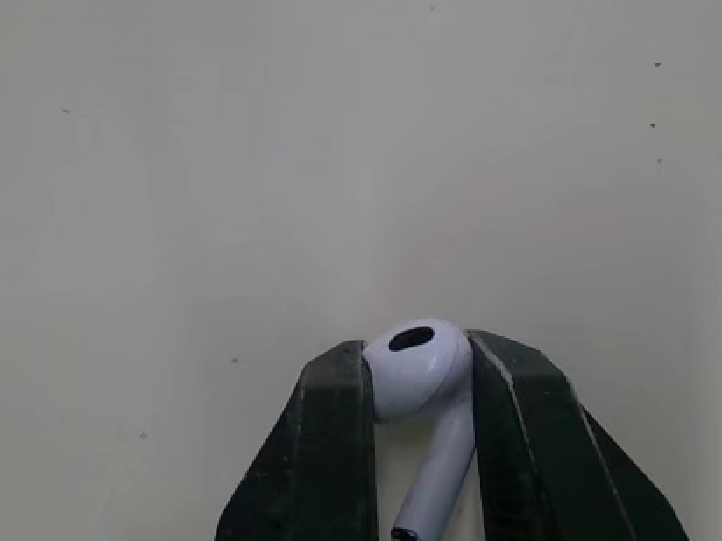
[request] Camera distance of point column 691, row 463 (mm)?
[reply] Seen from the camera, point column 691, row 463 lies at a depth of 99 millimeters.
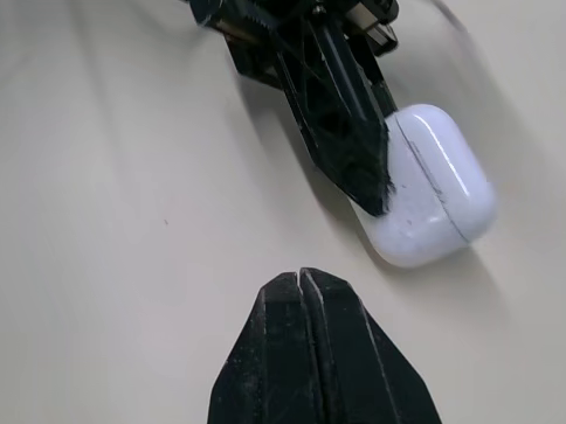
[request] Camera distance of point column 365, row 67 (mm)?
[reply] Seen from the camera, point column 365, row 67 lies at a depth of 189 millimeters.
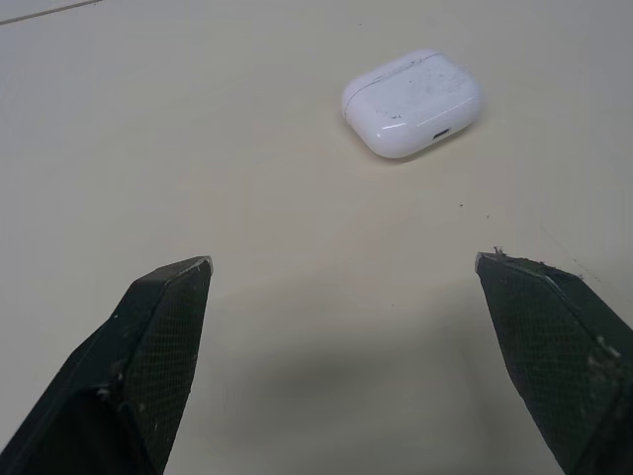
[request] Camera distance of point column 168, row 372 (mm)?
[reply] Seen from the camera, point column 168, row 372 lies at a depth of 70 millimeters.
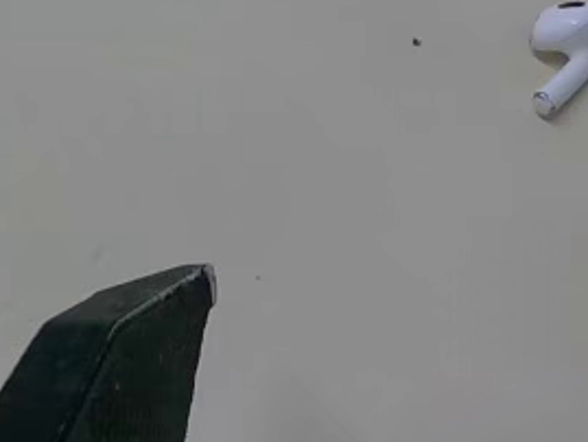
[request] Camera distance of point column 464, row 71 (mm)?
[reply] Seen from the camera, point column 464, row 71 lies at a depth of 209 millimeters.
